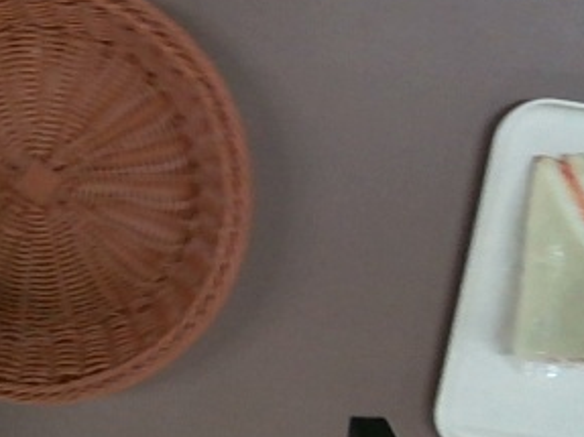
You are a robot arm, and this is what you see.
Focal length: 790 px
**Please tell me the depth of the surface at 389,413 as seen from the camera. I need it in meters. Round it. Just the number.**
0.61

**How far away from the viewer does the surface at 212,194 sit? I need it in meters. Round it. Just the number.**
0.53

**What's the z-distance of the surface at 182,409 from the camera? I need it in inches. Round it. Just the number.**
23

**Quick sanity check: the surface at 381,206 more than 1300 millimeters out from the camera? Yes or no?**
No.

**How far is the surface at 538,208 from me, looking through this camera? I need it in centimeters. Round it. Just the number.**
58

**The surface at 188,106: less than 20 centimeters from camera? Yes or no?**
No.

